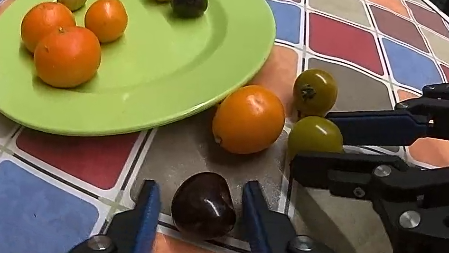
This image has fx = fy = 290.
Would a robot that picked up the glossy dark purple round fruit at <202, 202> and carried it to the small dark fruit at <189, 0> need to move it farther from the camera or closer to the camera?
farther
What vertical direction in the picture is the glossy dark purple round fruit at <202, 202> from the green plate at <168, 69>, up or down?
down
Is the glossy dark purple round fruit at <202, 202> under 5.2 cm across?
yes
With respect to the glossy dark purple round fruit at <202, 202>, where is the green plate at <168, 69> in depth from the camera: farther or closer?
farther
